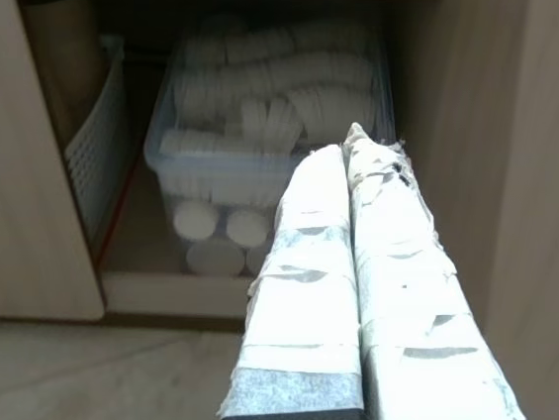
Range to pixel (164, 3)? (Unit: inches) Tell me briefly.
In camera coordinates, pixel (164, 3) has a depth of 42.4 in.
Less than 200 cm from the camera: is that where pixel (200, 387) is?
Yes.
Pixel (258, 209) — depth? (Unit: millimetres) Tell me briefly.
Pixel (258, 209) is at a depth of 798 mm.
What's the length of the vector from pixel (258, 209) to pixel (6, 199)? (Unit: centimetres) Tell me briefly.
As the crow flies, pixel (258, 209) to pixel (6, 199) is 29.1 cm.
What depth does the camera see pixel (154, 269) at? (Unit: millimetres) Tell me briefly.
The depth of pixel (154, 269) is 870 mm.
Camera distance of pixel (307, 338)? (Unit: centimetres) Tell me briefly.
Seen from the camera, pixel (307, 338) lies at a depth of 8.5 cm.
